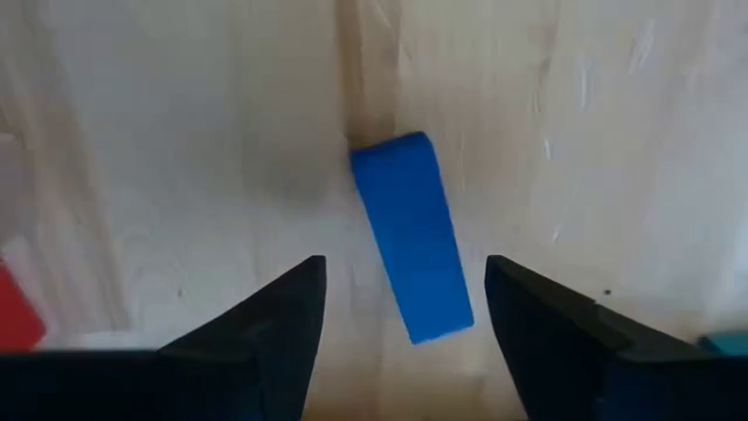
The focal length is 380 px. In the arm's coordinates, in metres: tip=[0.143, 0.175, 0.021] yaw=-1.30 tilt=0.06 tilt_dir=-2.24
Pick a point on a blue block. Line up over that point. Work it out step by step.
Blue block: at (411, 237)
Going straight down, the gripper lands at: (406, 249)
Error right in the picture ≈ 0.002 m
Error up in the picture ≈ 0.004 m
Picture right, in the arm's axes = (cos(yaw), sin(yaw)) = (cos(-1.30), sin(-1.30)) = (0.267, -0.964)
Picture up, in the arm's axes = (-sin(yaw), cos(yaw)) = (0.964, 0.267)
Move = error right × picture right + error up × picture up = 0.002 × (0.267, -0.964) + 0.004 × (0.964, 0.267) = (0.004, -0.001) m
New position = tip + move = (0.143, 0.175) + (0.004, -0.001) = (0.147, 0.174) m
Distance to move = √(0.004² + (-0.001)²) = 0.004 m
Lined up before moving (within 0.02 m)? 0.004 < 0.02, so yes
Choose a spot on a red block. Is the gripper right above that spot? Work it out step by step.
Red block: at (18, 310)
Going straight down, the gripper lands at: (406, 249)
Error right in the picture ≈ -0.132 m
Error up in the picture ≈ -0.023 m
Picture right, in the arm's axes = (cos(yaw), sin(yaw)) = (cos(-1.30), sin(-1.30)) = (0.267, -0.964)
Picture up, in the arm's axes = (-sin(yaw), cos(yaw)) = (0.964, 0.267)
Move = error right × picture right + error up × picture up = -0.132 × (0.267, -0.964) + (-0.023) × (0.964, 0.267) = (-0.057, 0.121) m
New position = tip + move = (0.143, 0.175) + (-0.057, 0.121) = (0.086, 0.296) m
Distance to move = √((-0.057)² + 0.121²) = 0.134 m
Lined up (within 0.02 m)? 0.134 ≥ 0.02, so no
